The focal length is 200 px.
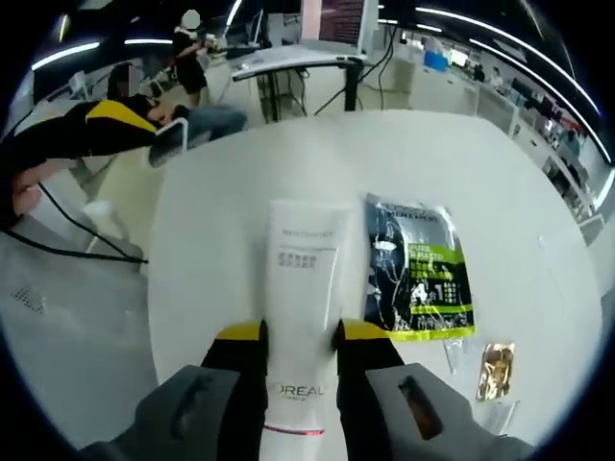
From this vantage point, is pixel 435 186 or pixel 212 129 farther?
pixel 212 129

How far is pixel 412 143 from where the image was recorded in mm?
314

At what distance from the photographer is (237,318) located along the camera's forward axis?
15.8cm

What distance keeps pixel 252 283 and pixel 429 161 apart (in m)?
0.32

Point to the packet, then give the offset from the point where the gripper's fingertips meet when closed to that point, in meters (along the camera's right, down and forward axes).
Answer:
[423, 264], offset (0.106, -0.023, 0.047)

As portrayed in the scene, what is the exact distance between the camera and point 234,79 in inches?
10.18

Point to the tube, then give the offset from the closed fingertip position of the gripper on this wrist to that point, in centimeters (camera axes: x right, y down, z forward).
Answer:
(306, 279), offset (-1.0, -2.9, -1.6)

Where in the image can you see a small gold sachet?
[495,370]

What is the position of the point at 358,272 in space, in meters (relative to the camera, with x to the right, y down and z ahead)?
(0.050, 0.037, 0.180)

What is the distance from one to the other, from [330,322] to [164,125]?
127.6cm

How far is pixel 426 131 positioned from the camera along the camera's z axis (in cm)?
35.2

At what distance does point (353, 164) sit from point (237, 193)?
0.16 m

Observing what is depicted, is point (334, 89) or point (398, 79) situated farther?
point (398, 79)

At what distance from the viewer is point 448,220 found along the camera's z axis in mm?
204

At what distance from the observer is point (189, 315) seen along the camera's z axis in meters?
0.16

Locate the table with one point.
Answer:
(211, 192)

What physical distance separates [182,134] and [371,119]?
109.5 centimetres

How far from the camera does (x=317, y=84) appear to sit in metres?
1.33

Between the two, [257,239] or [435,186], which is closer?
[257,239]

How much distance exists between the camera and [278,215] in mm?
128

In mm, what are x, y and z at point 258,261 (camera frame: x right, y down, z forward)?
(-43, 29, 190)
